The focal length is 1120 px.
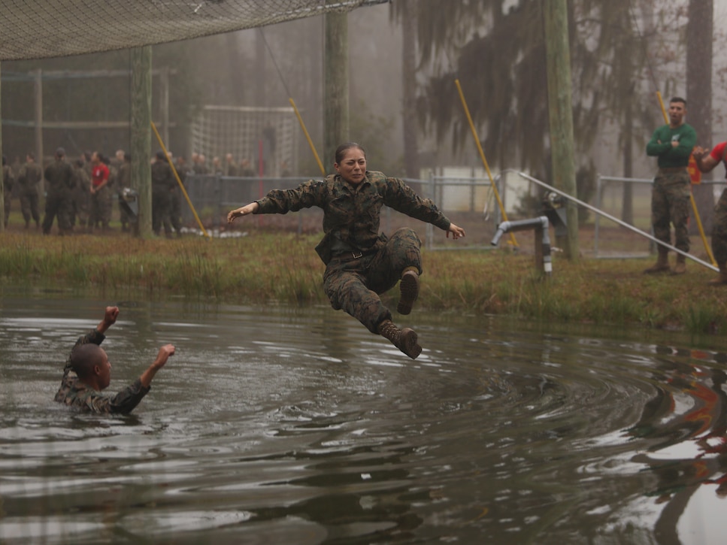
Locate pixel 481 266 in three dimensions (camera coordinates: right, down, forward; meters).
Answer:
(1.90, -0.10, 18.10)

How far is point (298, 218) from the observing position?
26825 millimetres

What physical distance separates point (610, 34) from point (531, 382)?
24537 millimetres

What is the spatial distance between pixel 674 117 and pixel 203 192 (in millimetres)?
16517

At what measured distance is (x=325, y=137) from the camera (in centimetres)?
1621

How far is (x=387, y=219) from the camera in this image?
2556cm

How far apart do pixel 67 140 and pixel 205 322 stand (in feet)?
109

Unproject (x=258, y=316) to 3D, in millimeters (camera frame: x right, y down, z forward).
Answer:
(-1213, 506, 13049)

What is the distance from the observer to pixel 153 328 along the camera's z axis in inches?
462

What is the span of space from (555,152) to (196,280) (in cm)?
710

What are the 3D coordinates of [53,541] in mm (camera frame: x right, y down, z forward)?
(-1256, 1089, 4553)

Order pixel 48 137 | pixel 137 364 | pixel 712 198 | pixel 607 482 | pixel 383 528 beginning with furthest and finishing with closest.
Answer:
pixel 48 137
pixel 712 198
pixel 137 364
pixel 607 482
pixel 383 528

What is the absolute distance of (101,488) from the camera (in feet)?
17.8

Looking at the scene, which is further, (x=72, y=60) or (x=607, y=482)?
(x=72, y=60)

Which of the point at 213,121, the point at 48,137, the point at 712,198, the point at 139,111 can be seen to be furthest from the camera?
the point at 213,121

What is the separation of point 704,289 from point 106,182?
17.3 meters

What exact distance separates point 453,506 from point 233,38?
72.6 meters

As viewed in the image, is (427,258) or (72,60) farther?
(72,60)

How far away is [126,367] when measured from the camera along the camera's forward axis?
972 cm

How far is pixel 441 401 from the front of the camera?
8113 millimetres

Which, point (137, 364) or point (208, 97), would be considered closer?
point (137, 364)

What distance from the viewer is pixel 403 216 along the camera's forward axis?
1437 inches

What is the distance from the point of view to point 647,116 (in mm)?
32874
